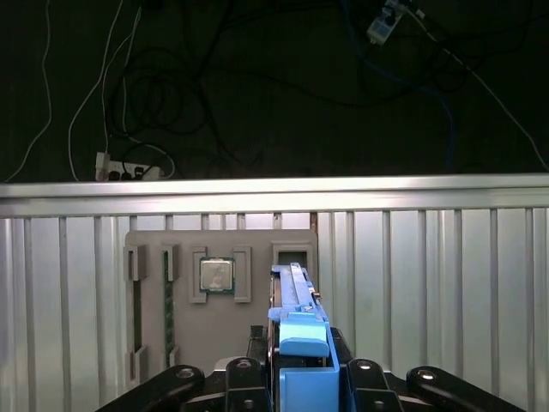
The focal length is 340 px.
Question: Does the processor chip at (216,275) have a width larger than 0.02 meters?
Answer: Yes.

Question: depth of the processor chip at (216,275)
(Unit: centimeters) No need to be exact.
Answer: ~35 centimeters.

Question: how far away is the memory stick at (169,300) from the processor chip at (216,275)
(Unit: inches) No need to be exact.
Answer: ~2 inches.

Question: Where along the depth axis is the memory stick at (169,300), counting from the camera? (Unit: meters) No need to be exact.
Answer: ~0.36 meters.

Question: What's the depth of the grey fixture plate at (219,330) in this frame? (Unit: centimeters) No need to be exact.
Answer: ~37 centimeters.

